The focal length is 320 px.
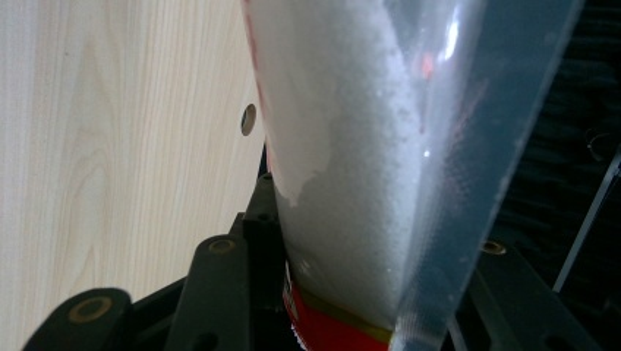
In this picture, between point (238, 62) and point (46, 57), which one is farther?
point (238, 62)

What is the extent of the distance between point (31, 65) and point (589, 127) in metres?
2.25

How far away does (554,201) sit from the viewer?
1784 millimetres

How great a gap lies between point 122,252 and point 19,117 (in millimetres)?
154

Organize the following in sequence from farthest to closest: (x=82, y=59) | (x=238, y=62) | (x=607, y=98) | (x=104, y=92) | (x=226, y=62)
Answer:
(x=607, y=98)
(x=238, y=62)
(x=226, y=62)
(x=104, y=92)
(x=82, y=59)

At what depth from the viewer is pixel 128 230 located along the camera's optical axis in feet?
0.97

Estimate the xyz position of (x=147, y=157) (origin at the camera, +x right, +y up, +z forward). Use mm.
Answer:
(-150, 16, 292)

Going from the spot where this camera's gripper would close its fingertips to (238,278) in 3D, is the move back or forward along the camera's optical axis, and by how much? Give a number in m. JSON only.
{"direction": "back", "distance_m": 0.049}

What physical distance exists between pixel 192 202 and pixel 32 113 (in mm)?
214

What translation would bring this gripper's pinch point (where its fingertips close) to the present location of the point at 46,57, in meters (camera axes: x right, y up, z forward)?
(-0.165, 0.076, 0.075)

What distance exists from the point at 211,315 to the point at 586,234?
231.7 centimetres

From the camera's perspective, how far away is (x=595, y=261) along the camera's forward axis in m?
1.75

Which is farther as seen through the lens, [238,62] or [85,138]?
[238,62]

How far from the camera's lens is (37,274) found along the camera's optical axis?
0.22m

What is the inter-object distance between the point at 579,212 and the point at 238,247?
226.6cm

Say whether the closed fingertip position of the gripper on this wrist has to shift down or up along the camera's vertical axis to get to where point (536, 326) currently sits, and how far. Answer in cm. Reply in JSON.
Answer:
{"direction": "down", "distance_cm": 1.9}

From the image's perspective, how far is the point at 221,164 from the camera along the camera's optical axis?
438mm

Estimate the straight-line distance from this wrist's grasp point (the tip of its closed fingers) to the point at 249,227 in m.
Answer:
0.04

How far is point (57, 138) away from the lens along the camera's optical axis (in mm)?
207

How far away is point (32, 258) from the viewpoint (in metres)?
0.21

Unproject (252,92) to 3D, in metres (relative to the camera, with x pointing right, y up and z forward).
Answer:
(-0.084, 0.121, 0.467)

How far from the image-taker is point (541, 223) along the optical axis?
1.82m

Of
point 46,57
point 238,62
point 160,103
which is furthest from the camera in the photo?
point 238,62

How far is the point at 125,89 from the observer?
0.25m

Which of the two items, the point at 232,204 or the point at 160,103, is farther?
the point at 232,204

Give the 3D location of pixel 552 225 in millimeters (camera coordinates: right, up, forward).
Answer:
(1386, -291, 1801)

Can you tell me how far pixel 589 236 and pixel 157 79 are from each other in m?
2.27
